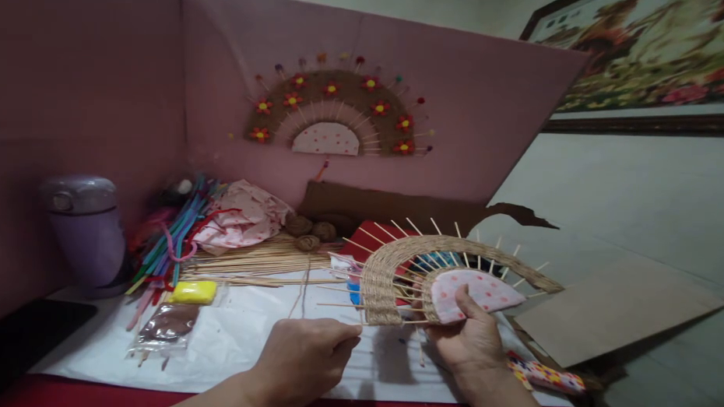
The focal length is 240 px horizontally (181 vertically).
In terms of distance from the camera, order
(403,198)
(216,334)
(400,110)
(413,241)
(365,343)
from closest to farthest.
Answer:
(216,334) → (365,343) → (413,241) → (400,110) → (403,198)

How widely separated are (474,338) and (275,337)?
8.97 inches

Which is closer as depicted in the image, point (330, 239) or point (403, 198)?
point (330, 239)

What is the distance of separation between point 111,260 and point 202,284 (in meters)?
0.13

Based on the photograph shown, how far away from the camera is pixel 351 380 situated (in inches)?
10.84

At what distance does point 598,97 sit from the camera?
4.913ft

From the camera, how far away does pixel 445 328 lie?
345 millimetres

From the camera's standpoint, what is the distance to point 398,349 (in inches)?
13.60

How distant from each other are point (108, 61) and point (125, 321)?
1.842 feet

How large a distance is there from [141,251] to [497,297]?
22.03 inches

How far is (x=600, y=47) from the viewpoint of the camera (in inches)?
60.92

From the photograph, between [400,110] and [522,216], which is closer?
[400,110]

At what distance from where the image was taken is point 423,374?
318mm

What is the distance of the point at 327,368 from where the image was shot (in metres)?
0.20

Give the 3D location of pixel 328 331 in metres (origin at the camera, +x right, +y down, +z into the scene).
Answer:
(-0.031, 0.156, 0.211)

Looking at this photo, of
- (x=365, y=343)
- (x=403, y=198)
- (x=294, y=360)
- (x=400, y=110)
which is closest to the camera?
(x=294, y=360)

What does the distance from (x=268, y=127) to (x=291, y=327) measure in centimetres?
50.1

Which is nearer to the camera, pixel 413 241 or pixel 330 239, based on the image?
pixel 413 241

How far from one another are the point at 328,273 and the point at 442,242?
22.8cm

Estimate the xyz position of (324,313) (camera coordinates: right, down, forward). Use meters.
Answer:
(-0.061, 0.235, 0.371)

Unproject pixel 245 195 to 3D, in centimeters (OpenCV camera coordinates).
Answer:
(-28.0, -2.9, 54.2)

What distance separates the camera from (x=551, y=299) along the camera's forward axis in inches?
54.61

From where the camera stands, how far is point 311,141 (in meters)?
0.54
